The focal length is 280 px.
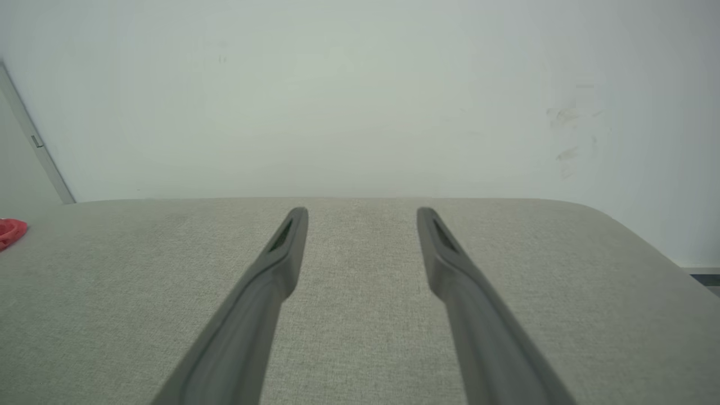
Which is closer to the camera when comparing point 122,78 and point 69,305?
point 69,305

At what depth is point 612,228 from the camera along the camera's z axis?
0.38 metres

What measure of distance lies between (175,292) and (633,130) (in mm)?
853

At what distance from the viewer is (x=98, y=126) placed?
27.96 inches

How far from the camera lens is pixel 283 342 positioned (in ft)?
0.75

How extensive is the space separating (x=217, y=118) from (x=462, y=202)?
58.8 centimetres

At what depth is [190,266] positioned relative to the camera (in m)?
0.32

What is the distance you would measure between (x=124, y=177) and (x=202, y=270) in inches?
27.29

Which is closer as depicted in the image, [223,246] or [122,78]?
[223,246]

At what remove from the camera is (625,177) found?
0.59 meters

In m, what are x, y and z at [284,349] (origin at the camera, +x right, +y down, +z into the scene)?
(-0.061, 0.125, 0.223)

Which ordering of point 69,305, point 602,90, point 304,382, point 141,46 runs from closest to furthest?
point 304,382 < point 69,305 < point 602,90 < point 141,46

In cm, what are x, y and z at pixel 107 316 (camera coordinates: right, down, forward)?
(-25.1, 11.7, 25.9)

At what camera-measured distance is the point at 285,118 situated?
0.64 m

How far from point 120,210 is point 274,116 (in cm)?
35.7

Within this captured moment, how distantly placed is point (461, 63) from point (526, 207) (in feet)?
1.02

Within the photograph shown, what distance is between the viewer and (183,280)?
300 millimetres

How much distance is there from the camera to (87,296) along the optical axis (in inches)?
11.19

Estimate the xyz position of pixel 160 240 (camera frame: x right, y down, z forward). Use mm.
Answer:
(-280, 59, 378)

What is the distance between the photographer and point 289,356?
21.8 centimetres

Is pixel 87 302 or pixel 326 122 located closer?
pixel 87 302

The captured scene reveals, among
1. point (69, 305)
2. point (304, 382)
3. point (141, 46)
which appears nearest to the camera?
point (304, 382)

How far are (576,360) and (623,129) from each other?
23.03 inches
